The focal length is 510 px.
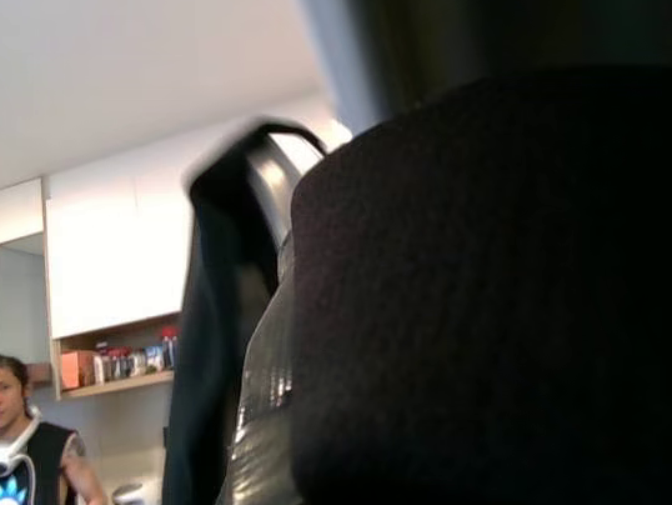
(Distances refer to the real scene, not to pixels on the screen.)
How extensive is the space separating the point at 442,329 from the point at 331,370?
1.9 centimetres

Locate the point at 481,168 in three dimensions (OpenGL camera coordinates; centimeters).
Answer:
(2.1, 1.2, -7.2)

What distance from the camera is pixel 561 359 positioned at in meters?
0.060

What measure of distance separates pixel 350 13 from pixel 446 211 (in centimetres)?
5.0

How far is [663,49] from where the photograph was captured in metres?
0.084

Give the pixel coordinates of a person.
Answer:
[5,455]

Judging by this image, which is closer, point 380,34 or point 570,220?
point 570,220

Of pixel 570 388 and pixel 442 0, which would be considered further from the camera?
pixel 442 0

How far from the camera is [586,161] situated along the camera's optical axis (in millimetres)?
66

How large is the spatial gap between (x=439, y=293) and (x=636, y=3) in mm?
64

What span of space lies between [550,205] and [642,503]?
3.6cm

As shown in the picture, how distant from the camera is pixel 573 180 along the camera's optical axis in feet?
0.217

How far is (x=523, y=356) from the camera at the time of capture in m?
0.062

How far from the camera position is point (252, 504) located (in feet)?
0.247

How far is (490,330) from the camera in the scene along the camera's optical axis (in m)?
0.064

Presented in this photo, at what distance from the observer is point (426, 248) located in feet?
0.238

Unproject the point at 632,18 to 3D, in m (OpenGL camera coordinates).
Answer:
(0.051, 0.041, -0.086)
